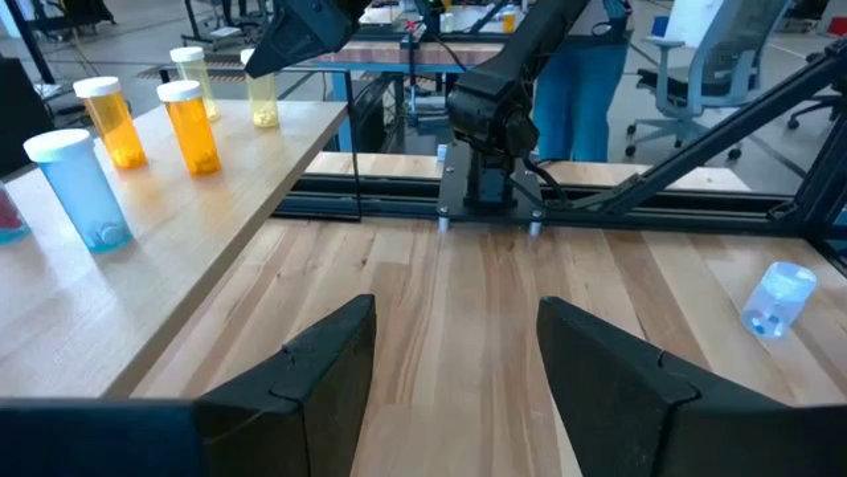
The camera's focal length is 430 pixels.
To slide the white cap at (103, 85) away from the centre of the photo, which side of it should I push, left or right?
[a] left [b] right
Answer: b
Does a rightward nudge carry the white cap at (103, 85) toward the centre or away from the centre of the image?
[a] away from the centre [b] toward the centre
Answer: b
